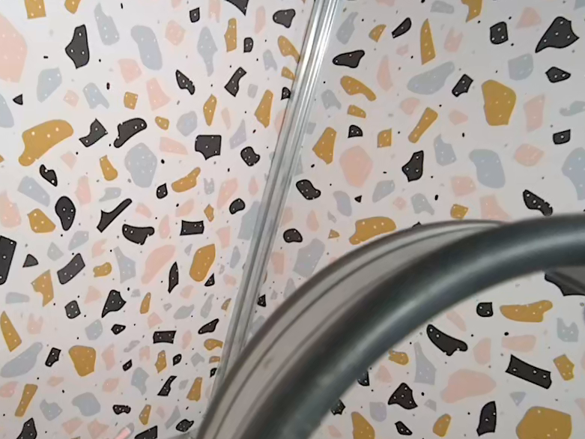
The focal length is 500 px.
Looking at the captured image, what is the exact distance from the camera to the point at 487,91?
79.6 centimetres

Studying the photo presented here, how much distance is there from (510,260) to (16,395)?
72.0cm

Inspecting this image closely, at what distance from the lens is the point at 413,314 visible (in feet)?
0.230

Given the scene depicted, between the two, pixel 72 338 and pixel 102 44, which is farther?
pixel 72 338

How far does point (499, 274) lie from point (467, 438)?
30.70 inches

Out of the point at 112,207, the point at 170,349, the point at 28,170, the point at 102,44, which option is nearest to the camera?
the point at 28,170

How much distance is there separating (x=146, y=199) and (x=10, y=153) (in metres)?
0.214

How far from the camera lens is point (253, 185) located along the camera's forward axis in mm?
906

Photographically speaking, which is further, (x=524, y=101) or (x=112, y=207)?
(x=524, y=101)

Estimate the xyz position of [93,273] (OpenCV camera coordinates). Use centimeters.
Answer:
(-28.6, 7.2, 67.7)

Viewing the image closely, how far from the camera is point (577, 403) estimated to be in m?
0.705

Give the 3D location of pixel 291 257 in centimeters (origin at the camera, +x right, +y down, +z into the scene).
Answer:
(-1.0, 6.9, 93.2)

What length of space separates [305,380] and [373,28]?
86.3 centimetres

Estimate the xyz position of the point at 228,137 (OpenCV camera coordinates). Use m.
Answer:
(-0.110, -0.118, 0.822)

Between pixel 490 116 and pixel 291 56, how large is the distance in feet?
1.027

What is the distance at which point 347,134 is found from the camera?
889 mm

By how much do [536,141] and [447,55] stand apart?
170 millimetres

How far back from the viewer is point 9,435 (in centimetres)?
62.9

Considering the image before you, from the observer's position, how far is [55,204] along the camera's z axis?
0.603m

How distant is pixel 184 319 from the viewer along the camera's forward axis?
856 millimetres

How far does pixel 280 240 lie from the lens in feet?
3.096

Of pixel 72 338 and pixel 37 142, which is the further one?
pixel 72 338

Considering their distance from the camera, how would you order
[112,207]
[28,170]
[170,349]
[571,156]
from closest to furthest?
[28,170], [112,207], [571,156], [170,349]
